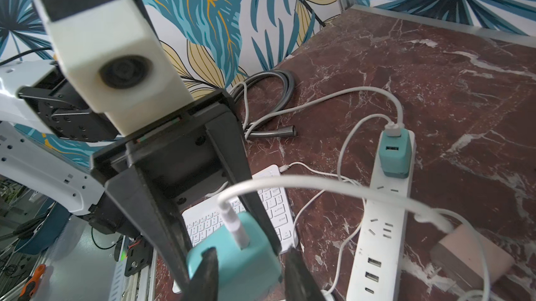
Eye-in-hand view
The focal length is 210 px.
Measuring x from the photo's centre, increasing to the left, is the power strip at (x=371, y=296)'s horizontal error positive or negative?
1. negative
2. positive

1

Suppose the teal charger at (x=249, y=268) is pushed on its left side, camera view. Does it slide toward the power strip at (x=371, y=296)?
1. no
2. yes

2

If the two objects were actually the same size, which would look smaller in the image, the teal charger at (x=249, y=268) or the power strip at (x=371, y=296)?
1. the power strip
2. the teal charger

1

